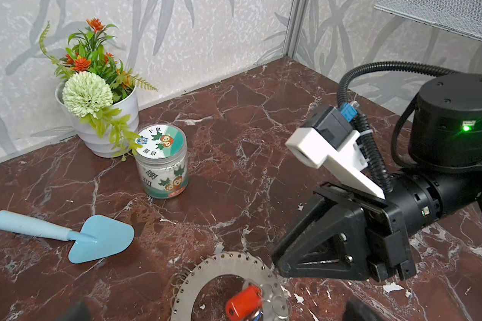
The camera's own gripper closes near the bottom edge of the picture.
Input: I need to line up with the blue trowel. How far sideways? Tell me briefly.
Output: Looks like 161 mm left.
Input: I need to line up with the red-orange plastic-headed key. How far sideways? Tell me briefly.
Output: Looks like 37 mm right.
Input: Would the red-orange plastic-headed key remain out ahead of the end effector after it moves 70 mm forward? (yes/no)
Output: Yes.
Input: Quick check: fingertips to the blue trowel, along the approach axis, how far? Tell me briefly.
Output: 237 mm in the pointing direction.
